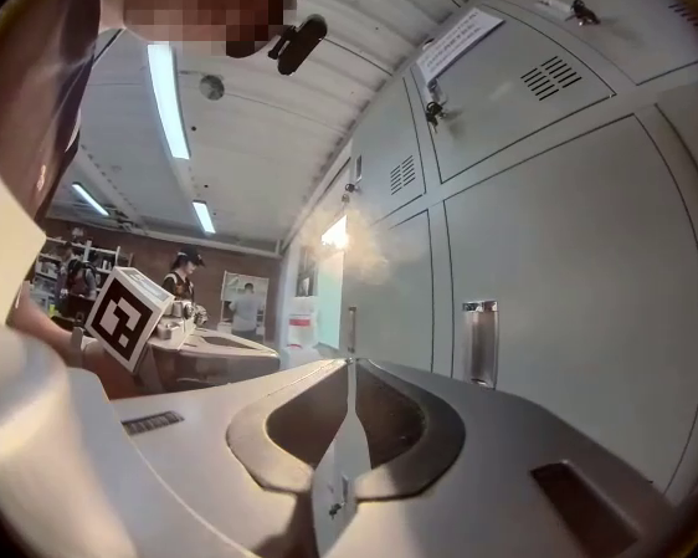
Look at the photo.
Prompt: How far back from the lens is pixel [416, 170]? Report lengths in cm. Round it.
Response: 29 centimeters

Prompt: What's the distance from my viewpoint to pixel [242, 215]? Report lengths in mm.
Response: 2705 millimeters

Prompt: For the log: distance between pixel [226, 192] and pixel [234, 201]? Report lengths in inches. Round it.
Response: 8 inches

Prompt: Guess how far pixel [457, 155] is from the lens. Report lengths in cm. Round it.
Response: 21 centimeters

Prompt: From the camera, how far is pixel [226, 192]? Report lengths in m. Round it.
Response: 2.18 meters

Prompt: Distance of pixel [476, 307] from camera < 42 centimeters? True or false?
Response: true

